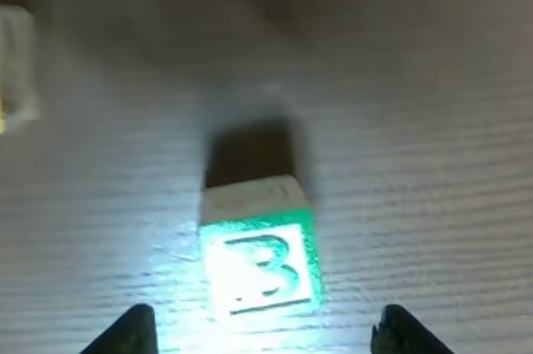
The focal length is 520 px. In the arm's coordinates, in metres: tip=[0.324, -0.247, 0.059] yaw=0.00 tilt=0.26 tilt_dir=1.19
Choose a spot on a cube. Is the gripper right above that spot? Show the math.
Cube: at (259, 241)
Where the gripper would land: (243, 257)
Error right in the image ≈ 0.004 m
Error up in the image ≈ 0.004 m
Image right, in the arm's axes = (cos(yaw), sin(yaw)) = (cos(0.00), sin(0.00)) = (1.000, 0.000)
Image up, in the arm's axes = (-sin(yaw), cos(yaw)) = (0.000, 1.000)
Move = error right * image right + error up * image up = 0.004 * (1.000, 0.000) + 0.004 * (0.000, 1.000) = (0.004, 0.004) m
New position = tip + move = (0.324, -0.247) + (0.004, 0.004) = (0.328, -0.243) m
Length of the move = sqrt(0.004^2 + 0.004^2) = 0.006 m
Lined up (within 0.02 m)? 0.006 < 0.02, so yes
